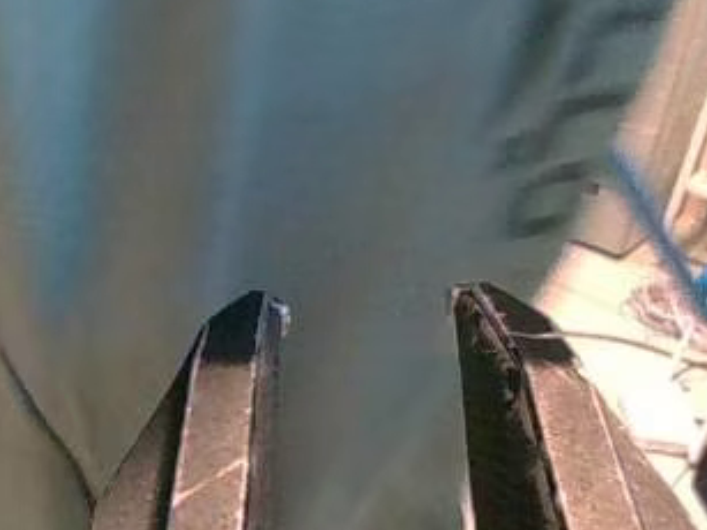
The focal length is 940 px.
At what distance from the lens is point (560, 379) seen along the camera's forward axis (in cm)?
8.7

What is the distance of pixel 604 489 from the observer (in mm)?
77

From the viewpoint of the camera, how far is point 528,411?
0.085m

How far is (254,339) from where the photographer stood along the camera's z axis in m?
0.091

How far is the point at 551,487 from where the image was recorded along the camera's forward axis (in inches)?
3.05

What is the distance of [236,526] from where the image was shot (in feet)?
0.239

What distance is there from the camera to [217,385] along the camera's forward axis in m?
0.085

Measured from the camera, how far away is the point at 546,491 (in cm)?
7.8
